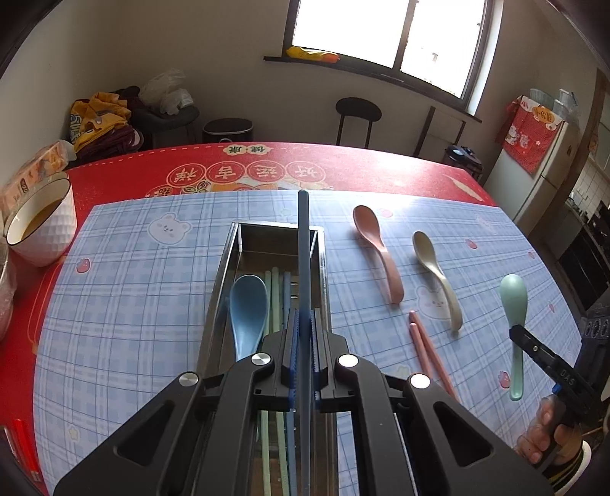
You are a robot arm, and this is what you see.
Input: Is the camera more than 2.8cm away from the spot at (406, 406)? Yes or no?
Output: Yes.
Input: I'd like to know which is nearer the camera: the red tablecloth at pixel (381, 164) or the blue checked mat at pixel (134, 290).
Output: The blue checked mat.
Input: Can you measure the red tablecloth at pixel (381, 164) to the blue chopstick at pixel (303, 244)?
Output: About 46.8cm.
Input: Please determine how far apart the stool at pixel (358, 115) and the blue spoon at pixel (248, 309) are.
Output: About 119.0cm.
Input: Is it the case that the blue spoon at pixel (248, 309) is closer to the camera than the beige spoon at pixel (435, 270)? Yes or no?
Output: Yes.
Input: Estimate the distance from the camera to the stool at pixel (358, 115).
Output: About 104.4cm.
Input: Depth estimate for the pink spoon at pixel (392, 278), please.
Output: About 24.8cm.
